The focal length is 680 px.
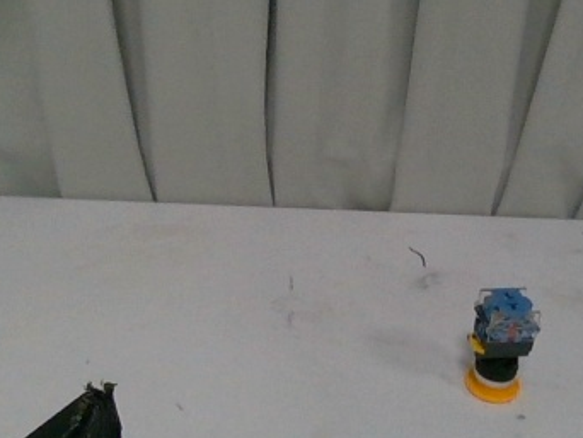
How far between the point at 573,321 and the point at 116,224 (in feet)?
1.416

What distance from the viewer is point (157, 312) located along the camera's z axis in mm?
550

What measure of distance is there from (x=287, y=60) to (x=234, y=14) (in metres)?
0.060

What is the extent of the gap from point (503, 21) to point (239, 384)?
14.40 inches

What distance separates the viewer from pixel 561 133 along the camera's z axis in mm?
628

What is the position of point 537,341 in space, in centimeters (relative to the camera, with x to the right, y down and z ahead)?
(19.4, 9.7, 52.2)

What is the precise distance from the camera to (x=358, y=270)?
23.93 inches

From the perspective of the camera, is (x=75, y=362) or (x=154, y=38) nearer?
(x=75, y=362)

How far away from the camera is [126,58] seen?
2.069 ft

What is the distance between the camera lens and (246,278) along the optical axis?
59.5cm

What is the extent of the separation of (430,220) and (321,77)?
186 mm

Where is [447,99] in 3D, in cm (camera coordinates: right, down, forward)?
(14.2, -10.7, 61.5)

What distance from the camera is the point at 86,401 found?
92 mm

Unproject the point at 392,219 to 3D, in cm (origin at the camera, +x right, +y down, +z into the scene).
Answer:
(10.4, 0.0, 69.2)

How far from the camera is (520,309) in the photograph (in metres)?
0.429

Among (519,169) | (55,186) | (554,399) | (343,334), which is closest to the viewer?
(554,399)

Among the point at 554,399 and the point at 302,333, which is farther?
the point at 302,333

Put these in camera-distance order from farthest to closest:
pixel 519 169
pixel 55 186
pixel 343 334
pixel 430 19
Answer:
pixel 55 186 > pixel 519 169 > pixel 430 19 > pixel 343 334

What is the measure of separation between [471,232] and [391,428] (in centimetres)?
28.5

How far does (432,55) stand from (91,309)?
0.357 m

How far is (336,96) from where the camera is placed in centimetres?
63.0

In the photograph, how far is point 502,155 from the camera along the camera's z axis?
0.650 m

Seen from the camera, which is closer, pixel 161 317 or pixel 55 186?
pixel 161 317
